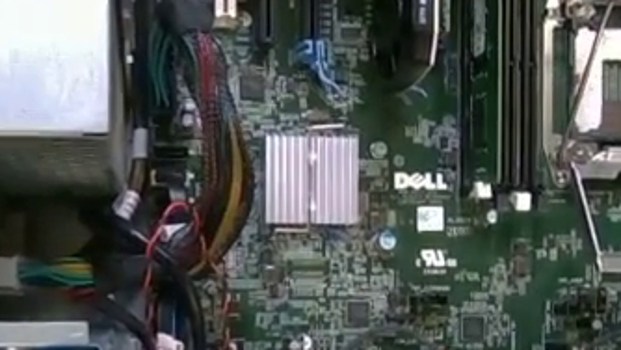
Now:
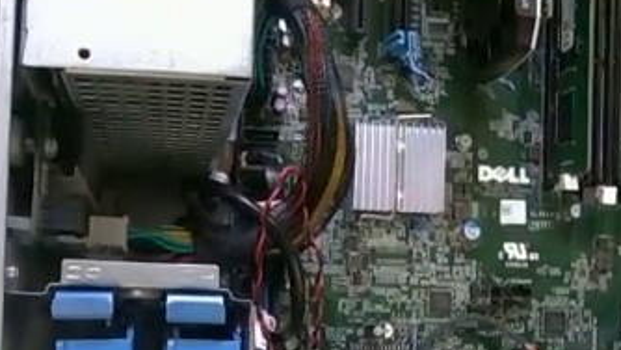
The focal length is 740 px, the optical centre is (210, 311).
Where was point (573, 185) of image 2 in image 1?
[486, 192]
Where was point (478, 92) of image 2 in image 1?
[393, 99]
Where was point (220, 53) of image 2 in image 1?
[77, 109]
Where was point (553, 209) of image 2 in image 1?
[470, 214]
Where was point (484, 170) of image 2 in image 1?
[400, 177]
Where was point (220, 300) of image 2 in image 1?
out of view
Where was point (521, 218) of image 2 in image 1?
[438, 225]
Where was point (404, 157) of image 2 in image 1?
[316, 168]
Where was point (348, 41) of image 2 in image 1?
[258, 50]
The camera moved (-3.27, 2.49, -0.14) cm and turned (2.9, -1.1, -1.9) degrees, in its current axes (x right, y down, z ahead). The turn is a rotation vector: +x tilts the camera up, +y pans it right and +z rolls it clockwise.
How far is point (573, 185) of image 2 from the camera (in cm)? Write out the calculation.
Same point in image 1: (486, 192)
Lens distortion: small
With the camera's turn undone = (486, 192) rotated by (-2.9, 1.1, 1.9) degrees = (504, 239)
Disparity in x = 504 - 573 = -69 px
Pixels from centre = 504 - 210 = 294 px
Depth = (focal length * move right - pixels from centre * move ahead) / disparity = (740 * (-3.27) - 294 * (-0.14)) / (-69) = (-2419.8 - (-41.16)) / (-69) = -2378.64 / (-69) = 34.5 cm
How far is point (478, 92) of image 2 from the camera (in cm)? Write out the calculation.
Same point in image 1: (393, 99)
Lens distortion: small
With the camera's turn undone = (393, 99) rotated by (-2.9, 1.1, 1.9) degrees = (412, 144)
Disparity in x = 412 - 478 = -66 px
Pixels from centre = 412 - 210 = 202 px
Depth = (focal length * move right - pixels from centre * move ahead) / disparity = (740 * (-3.27) - 202 * (-0.14)) / (-66) = (-2419.8 - (-28.28)) / (-66) = -2391.52 / (-66) = 36.2 cm
